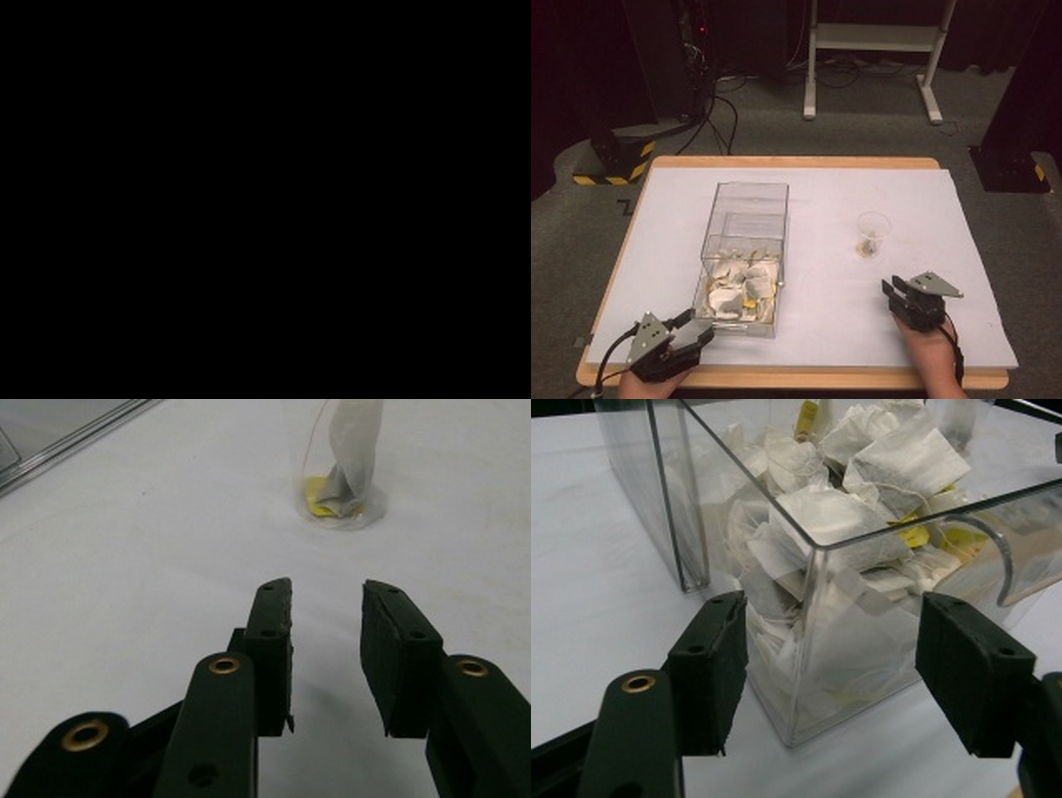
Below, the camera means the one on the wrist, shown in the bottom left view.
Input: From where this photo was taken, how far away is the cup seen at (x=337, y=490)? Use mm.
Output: 173 millimeters
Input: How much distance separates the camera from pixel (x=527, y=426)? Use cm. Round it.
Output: 22 centimeters
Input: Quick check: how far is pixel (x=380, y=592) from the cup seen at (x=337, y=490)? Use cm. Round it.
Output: 10 centimeters
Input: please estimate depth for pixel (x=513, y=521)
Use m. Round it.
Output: 0.17 meters
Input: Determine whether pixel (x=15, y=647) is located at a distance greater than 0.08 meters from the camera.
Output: yes
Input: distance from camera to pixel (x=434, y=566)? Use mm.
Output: 154 millimeters
